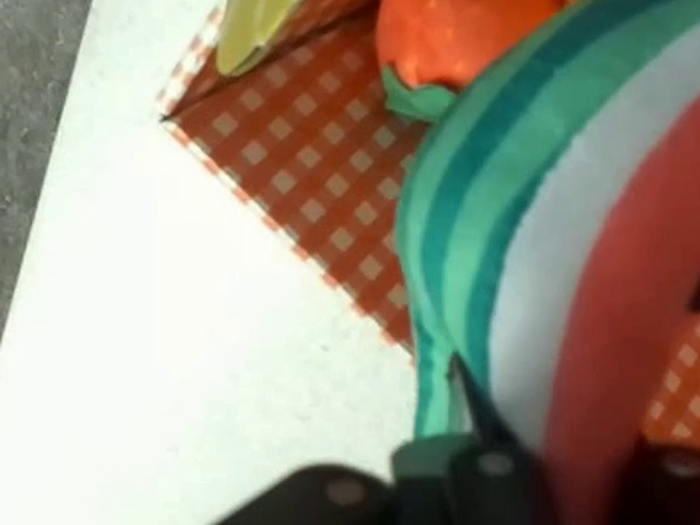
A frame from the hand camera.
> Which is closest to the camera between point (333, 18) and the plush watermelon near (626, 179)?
the plush watermelon near (626, 179)
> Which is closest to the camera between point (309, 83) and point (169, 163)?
point (309, 83)
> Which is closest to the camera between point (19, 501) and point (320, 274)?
point (320, 274)
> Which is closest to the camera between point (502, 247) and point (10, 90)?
point (502, 247)
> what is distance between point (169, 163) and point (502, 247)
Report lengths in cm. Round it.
about 32 centimetres
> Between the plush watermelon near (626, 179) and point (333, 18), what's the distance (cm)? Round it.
about 19 centimetres
